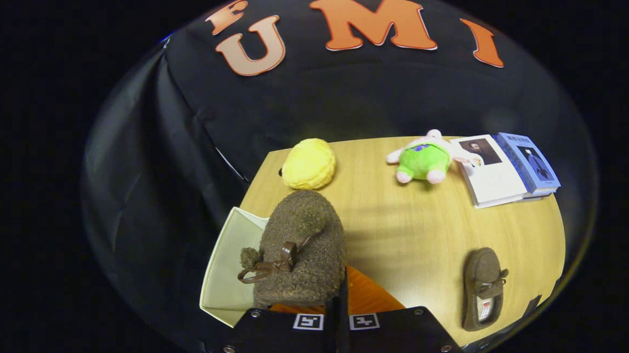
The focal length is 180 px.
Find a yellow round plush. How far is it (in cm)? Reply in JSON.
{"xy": [308, 164], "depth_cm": 44.4}
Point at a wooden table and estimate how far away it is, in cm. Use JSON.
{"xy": [419, 230], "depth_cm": 36.3}
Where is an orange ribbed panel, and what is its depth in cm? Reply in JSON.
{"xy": [368, 295], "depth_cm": 9.0}
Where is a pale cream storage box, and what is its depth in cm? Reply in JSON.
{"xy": [224, 273], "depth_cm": 24.8}
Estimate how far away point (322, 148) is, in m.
0.477
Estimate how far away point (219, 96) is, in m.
0.544
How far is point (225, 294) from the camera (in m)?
0.234
